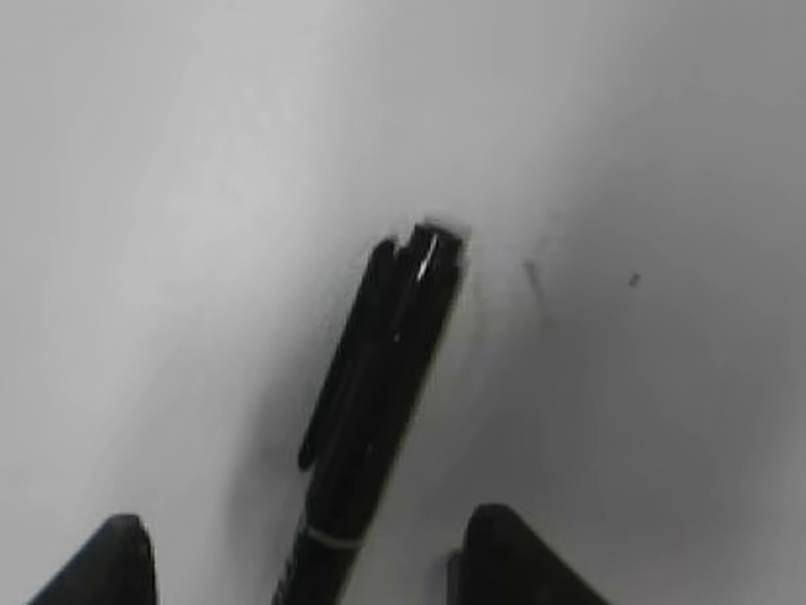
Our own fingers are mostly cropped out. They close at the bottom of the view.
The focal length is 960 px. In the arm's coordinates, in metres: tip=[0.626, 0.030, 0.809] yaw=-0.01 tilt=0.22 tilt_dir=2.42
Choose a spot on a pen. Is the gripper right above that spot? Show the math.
Pen: pixel (335, 541)
Where the gripper would land: (326, 531)
Error right in the image ~ 0.001 m
Error up in the image ~ -0.002 m
Image right, in the arm's axes = (cos(yaw), sin(yaw)) = (cos(-0.01), sin(-0.01)) = (1.000, -0.010)
Image up, in the arm's axes = (-sin(yaw), cos(yaw)) = (0.010, 1.000)
Move = error right * image right + error up * image up = 0.001 * (1.000, -0.010) + (-0.002) * (0.010, 1.000) = (0.001, -0.002) m
New position = tip + move = (0.626, 0.030) + (0.001, -0.002) = (0.627, 0.028) m
Distance to move = sqrt(0.001**2 + (-0.002)**2) = 0.002 m
Lined up (within 0.02 m)? 0.002 < 0.02, so yes
